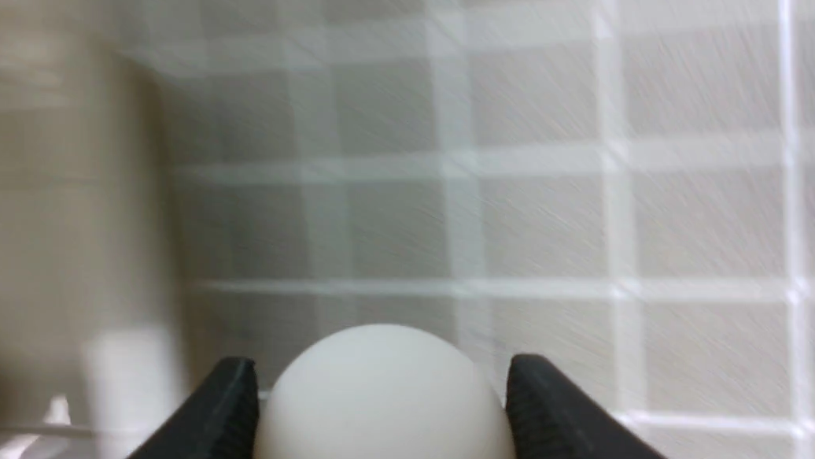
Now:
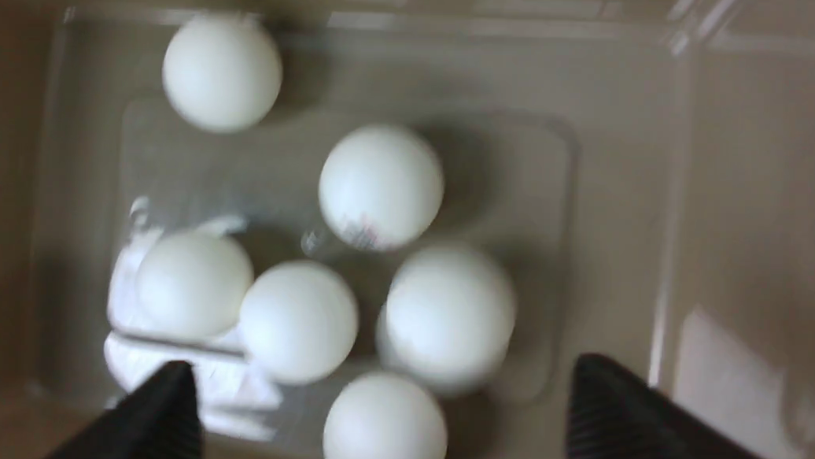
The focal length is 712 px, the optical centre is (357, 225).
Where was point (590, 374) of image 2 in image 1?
on the gripper
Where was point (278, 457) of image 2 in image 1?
out of view
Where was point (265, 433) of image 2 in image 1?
out of view
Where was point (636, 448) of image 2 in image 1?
on the gripper
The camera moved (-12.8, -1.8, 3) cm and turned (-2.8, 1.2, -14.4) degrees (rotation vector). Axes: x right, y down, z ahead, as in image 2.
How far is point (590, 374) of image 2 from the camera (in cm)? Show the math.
In image 1: it moves with the camera, so can't triangulate
Estimated depth ~ 10.6 cm
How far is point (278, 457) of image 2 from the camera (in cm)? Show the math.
In image 1: out of view, so can't triangulate
Estimated depth ~ 27.2 cm
